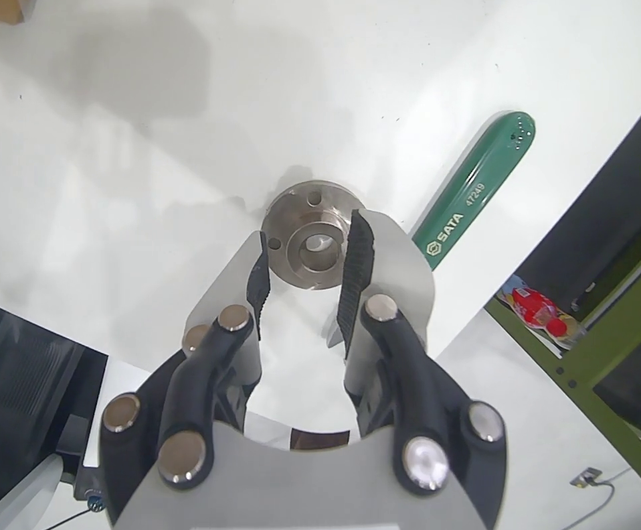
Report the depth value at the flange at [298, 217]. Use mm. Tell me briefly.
143 mm or so.
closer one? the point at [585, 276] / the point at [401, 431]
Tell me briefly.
It's the point at [401, 431].
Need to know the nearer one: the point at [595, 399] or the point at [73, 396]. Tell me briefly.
The closer one is the point at [595, 399].
